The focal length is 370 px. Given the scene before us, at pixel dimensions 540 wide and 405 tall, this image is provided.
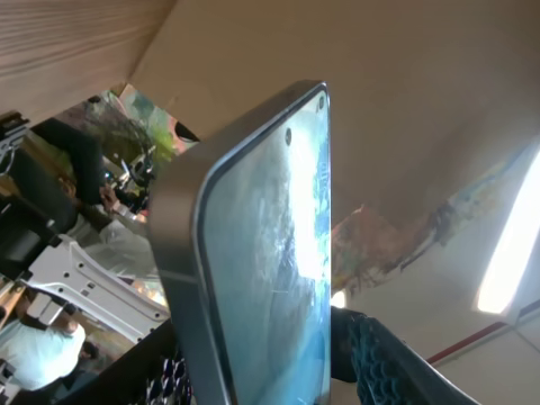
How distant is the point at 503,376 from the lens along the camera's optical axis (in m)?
2.45

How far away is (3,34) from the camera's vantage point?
0.38 meters

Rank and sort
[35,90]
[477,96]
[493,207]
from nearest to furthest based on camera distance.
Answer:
[35,90]
[477,96]
[493,207]

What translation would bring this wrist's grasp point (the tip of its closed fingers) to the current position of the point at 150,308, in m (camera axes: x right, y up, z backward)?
(-0.151, -0.099, -0.362)

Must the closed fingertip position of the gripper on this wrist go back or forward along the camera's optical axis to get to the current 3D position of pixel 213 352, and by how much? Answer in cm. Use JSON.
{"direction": "back", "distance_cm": 3.9}

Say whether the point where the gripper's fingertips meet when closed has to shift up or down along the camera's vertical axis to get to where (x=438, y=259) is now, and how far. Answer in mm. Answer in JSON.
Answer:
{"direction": "down", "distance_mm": 400}

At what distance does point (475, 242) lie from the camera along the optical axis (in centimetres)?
258.6

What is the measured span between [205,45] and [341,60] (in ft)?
0.99

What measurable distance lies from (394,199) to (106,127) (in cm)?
202.3

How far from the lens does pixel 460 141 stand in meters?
0.82

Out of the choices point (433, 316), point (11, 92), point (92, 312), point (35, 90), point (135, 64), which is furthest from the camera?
point (433, 316)

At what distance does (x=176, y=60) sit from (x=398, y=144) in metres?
0.55

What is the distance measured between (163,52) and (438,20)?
0.59 meters

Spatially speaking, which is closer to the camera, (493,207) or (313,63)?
(313,63)

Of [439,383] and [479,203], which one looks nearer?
[439,383]

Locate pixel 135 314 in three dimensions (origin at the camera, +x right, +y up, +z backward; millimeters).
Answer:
(-164, -137, -449)

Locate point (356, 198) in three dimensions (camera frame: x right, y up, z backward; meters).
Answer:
(0.223, 0.010, -0.940)

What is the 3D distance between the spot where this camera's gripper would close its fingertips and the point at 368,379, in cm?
2.5

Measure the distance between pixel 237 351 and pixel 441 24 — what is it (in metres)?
0.82

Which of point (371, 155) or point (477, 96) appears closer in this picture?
point (477, 96)

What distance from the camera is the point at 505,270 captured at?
209.8cm

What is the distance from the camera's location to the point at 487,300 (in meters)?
2.38

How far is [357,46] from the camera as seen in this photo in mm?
756

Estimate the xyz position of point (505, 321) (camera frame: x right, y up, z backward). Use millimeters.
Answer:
(1627, -820, -2448)

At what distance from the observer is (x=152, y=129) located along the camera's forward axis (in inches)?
95.78

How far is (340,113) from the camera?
2.742 ft

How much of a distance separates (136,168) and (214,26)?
1.56 m
